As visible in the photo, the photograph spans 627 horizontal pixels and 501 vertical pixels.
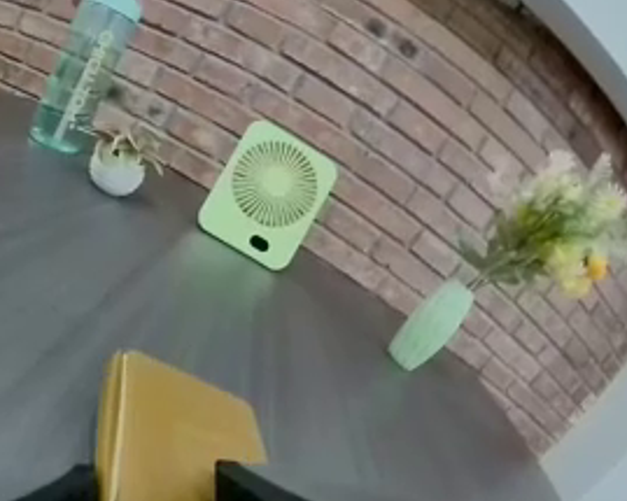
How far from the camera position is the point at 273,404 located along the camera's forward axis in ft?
0.703

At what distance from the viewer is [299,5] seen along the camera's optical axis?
641 mm

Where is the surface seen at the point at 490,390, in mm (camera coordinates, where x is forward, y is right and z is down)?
(914, 480, 341)

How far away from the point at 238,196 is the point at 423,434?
1.121ft

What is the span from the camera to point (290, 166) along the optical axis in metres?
0.474

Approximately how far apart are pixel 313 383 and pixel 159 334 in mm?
134

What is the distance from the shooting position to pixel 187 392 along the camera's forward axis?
12.0cm

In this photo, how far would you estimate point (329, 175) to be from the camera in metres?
0.492

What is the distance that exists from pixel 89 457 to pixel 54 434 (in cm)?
1.7

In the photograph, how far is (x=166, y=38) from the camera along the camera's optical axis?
61.3 cm

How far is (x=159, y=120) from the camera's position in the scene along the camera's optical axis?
2.128 ft

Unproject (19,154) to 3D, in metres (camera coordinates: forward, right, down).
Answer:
(0.288, -0.305, -0.119)

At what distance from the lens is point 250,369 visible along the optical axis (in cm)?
23.2

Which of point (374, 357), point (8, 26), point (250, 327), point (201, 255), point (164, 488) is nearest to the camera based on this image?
point (164, 488)

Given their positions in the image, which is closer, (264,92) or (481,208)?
(264,92)

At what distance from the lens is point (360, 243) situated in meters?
0.773

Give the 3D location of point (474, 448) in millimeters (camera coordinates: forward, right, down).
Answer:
(404, 208, 225)

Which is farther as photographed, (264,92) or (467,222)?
(467,222)

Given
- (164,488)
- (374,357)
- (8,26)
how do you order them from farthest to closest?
(8,26) → (374,357) → (164,488)

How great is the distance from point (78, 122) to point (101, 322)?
36.1 centimetres

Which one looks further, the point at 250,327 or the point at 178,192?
the point at 178,192

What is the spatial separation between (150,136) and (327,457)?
2.194ft

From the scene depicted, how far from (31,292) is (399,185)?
70.5 cm
